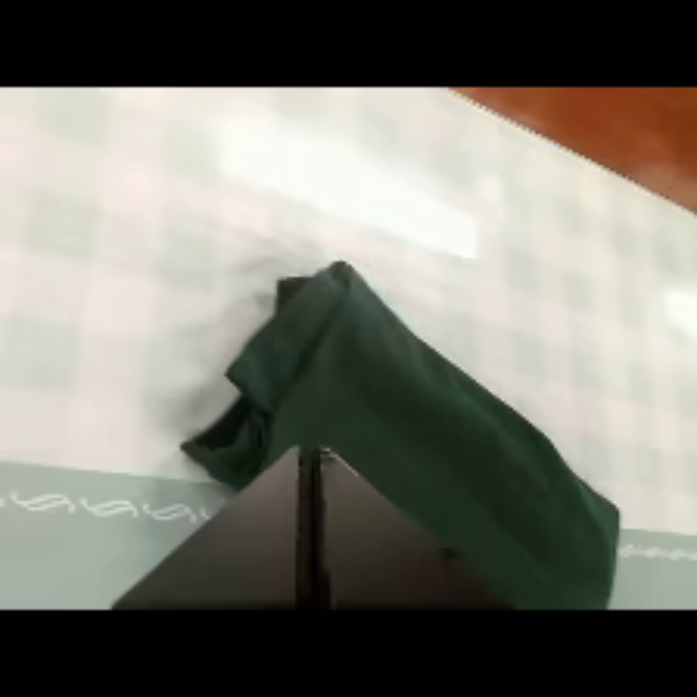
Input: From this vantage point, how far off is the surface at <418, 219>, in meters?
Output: 0.592 meters.
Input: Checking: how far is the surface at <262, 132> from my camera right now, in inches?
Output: It's 20.7 inches away.
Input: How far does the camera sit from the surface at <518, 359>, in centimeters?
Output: Somewhere near 61.4 centimeters.
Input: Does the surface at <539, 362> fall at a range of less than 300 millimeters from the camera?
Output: No
